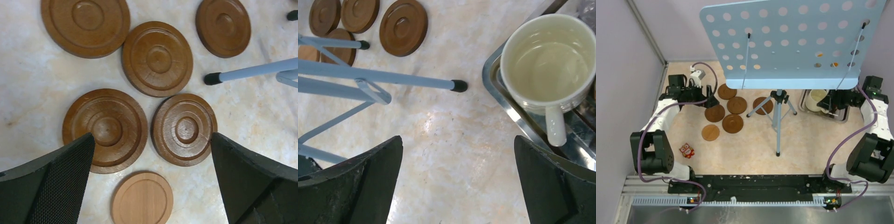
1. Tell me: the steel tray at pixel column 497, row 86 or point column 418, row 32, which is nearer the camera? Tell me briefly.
The steel tray at pixel column 497, row 86, it seems.
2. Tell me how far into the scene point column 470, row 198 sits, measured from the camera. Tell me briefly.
Close to 30.7 centimetres.
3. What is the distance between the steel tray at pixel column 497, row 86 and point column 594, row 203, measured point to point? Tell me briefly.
It's about 24.6 centimetres.
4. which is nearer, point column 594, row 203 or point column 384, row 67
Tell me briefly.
Point column 594, row 203 is closest.
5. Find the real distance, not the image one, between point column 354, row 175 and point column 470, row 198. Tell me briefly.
Just about 25.8 centimetres.
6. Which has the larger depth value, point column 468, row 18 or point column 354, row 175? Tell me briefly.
Point column 468, row 18 is farther.
